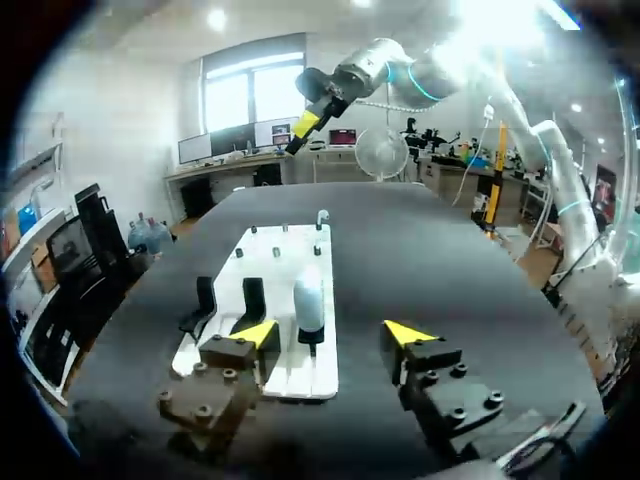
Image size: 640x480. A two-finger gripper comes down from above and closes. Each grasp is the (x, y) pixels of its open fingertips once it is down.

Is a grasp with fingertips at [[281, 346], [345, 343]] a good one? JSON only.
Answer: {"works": false, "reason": "misses"}

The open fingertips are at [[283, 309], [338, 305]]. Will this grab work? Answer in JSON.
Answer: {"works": true}

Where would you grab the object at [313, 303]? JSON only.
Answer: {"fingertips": [[283, 315], [337, 314]]}

